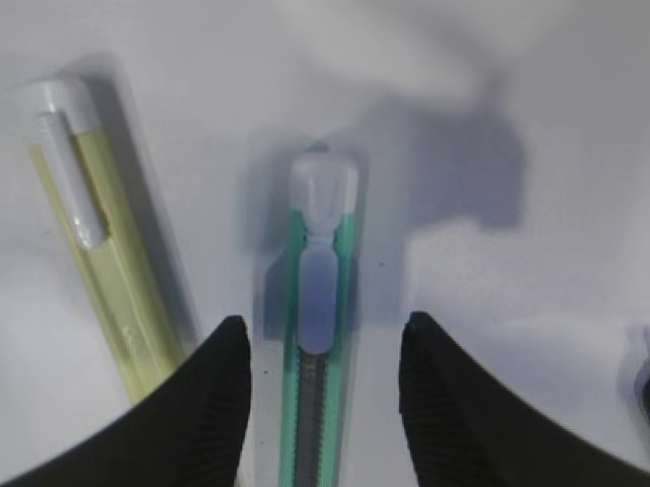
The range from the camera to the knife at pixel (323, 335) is twelve centimetres.
